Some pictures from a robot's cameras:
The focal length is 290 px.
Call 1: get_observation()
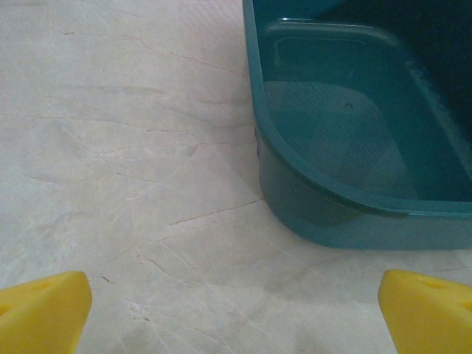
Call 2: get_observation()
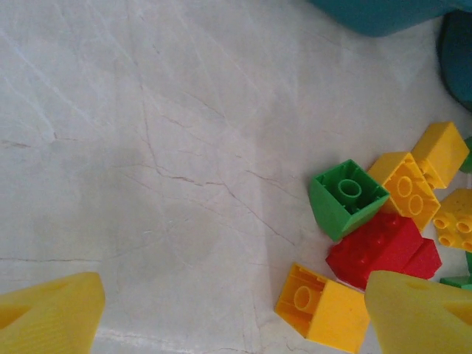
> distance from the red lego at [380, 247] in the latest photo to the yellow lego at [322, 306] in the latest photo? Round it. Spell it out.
two inches
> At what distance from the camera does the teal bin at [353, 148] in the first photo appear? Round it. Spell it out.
eight inches
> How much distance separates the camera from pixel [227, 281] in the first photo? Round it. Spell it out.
six inches
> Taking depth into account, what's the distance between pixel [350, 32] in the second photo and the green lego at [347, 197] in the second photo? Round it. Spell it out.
four inches
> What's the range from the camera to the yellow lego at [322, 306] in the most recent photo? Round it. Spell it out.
six inches
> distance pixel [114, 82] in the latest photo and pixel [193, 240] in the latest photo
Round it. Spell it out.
three inches
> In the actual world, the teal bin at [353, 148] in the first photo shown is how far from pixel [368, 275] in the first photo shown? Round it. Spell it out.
three inches
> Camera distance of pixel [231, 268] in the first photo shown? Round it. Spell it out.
six inches
